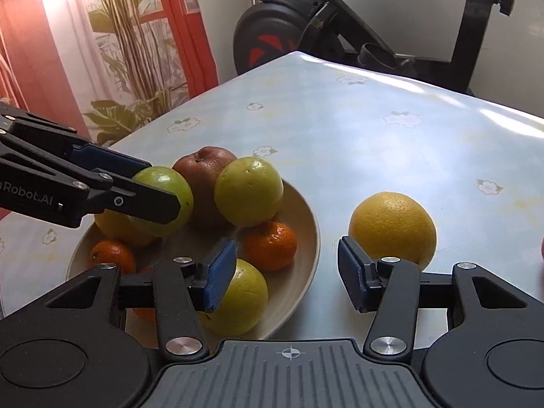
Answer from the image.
Q: If you crop this photo from the top edge downward, is the exercise bike located at (298, 14) the last of the two to be cut away, compared with the orange located at (270, 245)?
A: no
Q: Suppose a depth-based mist overlay is applied to the picture. Which of the exercise bike located at (298, 14) or the orange located at (270, 245) would be hidden more by the mist?
A: the exercise bike
Q: Which of the exercise bike located at (298, 14) or the orange located at (270, 245) could a straight wire from the camera reach only using the longer length?
A: the exercise bike
Q: Taking the top-left corner as the origin, which would have the maximum y pixel coordinate, the orange located at (270, 245) or the exercise bike located at (298, 14)?
A: the orange
